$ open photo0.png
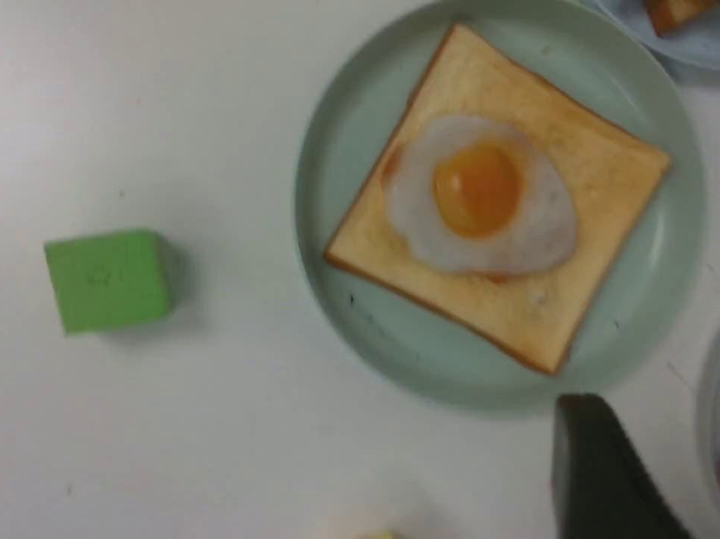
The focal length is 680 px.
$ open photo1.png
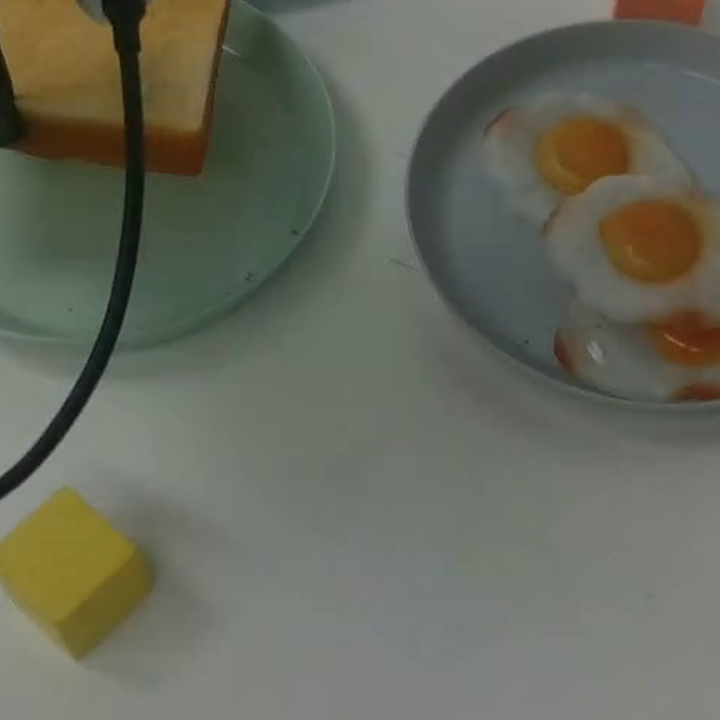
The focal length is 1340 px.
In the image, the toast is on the left.
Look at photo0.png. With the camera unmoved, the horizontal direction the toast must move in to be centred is left.
